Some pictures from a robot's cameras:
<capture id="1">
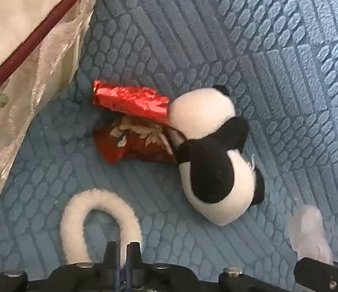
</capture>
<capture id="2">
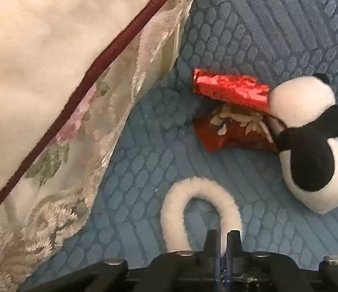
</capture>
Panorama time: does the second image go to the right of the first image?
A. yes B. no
B
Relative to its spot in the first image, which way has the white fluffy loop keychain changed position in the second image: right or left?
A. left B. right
B
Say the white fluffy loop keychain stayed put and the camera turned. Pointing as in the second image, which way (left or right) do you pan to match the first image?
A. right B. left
A
